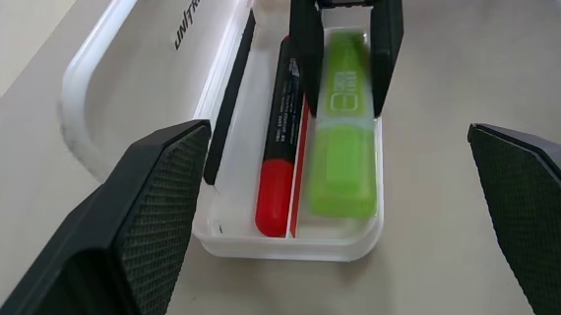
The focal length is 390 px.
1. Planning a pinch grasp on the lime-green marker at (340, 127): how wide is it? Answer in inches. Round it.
Close to 1 in.
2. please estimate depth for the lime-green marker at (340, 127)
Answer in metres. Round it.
Maybe 0.17 m.
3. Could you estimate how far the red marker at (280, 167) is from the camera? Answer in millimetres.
It's about 183 mm away.
